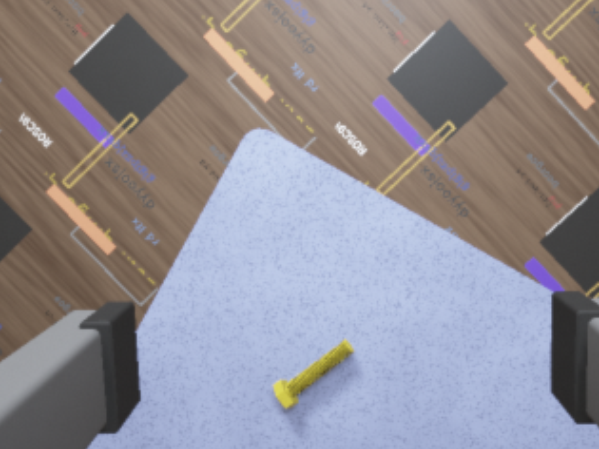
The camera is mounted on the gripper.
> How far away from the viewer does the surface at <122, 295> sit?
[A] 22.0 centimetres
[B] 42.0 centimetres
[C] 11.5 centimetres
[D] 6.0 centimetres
[B]
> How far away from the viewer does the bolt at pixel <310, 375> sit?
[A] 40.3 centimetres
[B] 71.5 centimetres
[A]
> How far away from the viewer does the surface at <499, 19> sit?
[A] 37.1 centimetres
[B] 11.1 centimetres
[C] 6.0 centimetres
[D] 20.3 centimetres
[A]
